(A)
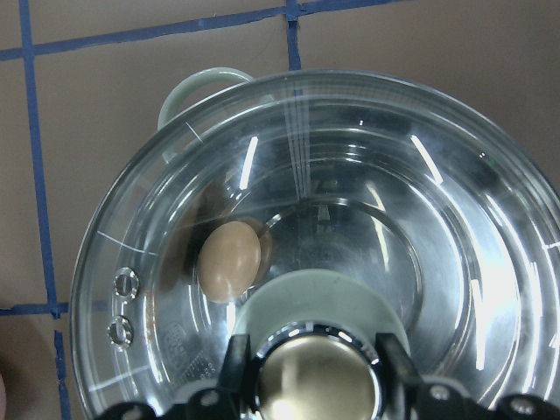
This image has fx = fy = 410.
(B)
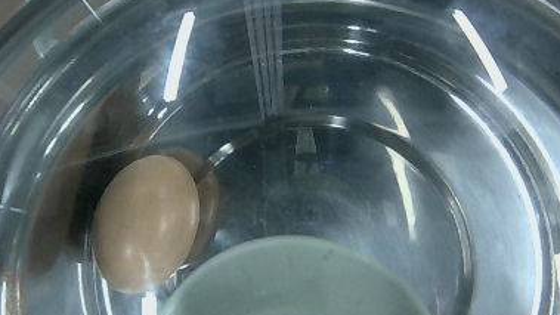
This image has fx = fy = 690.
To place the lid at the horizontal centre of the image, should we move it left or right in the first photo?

left

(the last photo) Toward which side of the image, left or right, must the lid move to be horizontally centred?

left

